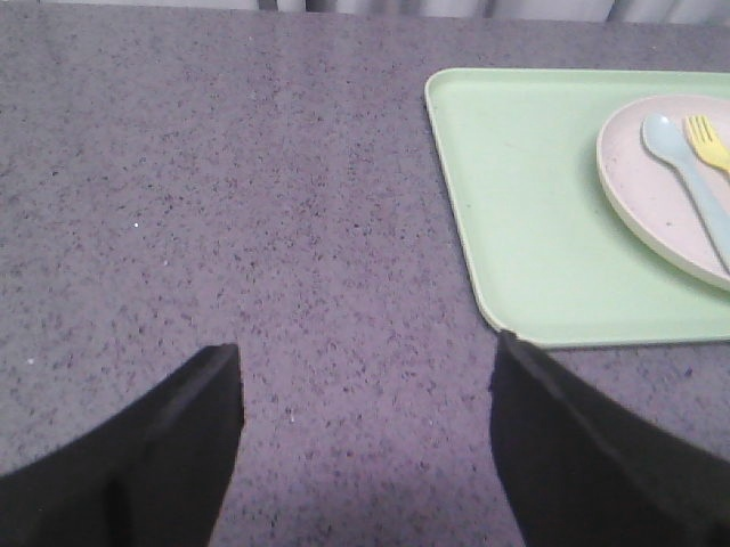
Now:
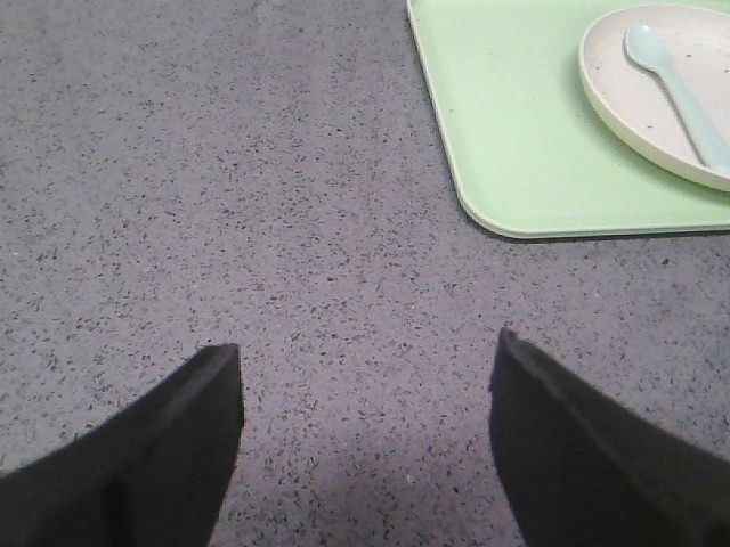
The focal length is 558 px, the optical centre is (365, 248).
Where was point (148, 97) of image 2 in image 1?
[170, 190]
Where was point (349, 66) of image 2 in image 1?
[367, 157]
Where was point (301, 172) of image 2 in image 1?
[319, 271]
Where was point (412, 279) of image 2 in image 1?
[430, 391]
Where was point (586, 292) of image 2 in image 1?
hidden
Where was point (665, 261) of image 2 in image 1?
[688, 372]
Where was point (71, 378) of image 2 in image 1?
hidden
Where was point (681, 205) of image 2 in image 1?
[703, 310]
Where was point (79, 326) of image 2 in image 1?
hidden
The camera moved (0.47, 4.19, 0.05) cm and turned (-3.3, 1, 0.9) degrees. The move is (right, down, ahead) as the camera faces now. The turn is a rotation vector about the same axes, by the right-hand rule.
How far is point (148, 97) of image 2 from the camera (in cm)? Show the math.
Same point in image 1: (170, 190)
Lens distortion: small
With the camera's turn undone = (170, 190) rotated by (3.3, -1, -0.9) degrees = (156, 160)
Disparity in y = 160 - 97 = 63 px
Pixels from centre = 160 - 248 = -88 px
Depth = (focal length · move down - pixels from centre · move ahead) / disparity = (558 · 4.19 - (-88) · 0.05) / 63 = (2338.02 - (-4.4)) / 63 = 2342.42 / 63 = 37.2 cm
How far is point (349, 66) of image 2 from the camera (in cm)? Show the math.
Same point in image 1: (367, 157)
Lens distortion: small
With the camera's turn undone = (367, 157) rotated by (3.3, -1, -0.9) degrees = (356, 124)
Disparity in y = 124 - 66 = 58 px
Pixels from centre = 124 - 248 = -124 px
Depth = (focal length · move down - pixels from centre · move ahead) / disparity = (558 · 4.19 - (-124) · 0.05) / 58 = (2338.02 - (-6.2)) / 58 = 2344.22 / 58 = 40.4 cm
